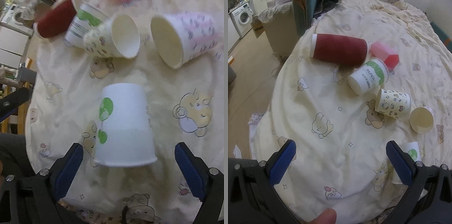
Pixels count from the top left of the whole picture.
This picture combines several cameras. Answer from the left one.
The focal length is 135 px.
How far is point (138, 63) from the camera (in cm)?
19.4
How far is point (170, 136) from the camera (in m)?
0.154
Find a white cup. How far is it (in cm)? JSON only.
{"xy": [124, 124], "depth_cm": 12.3}
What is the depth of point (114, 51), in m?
0.171
